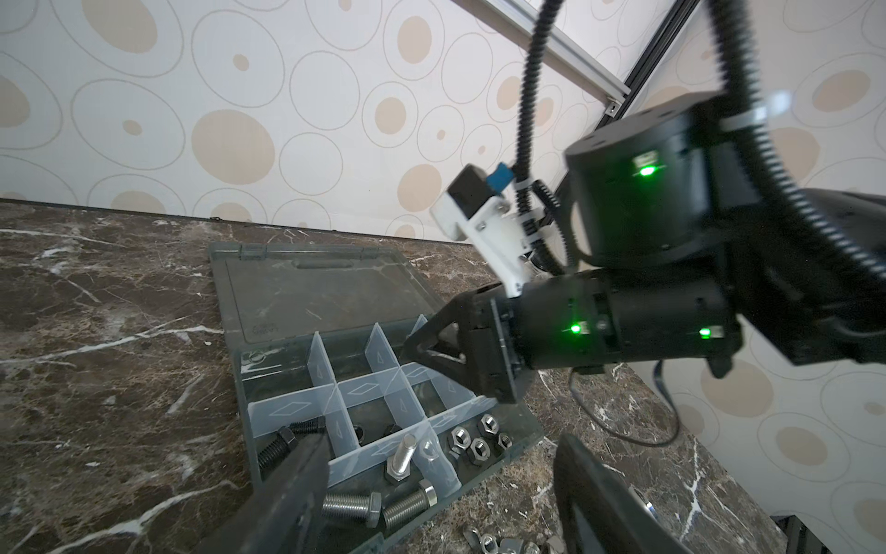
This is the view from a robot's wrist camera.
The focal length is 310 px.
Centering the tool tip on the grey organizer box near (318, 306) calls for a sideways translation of 166 mm to the left.
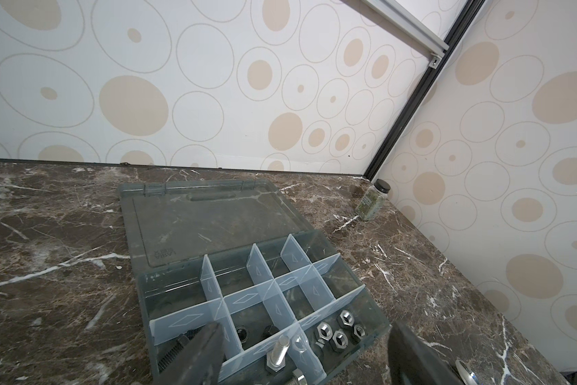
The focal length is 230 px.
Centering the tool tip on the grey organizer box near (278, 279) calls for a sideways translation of 34 mm to the left.
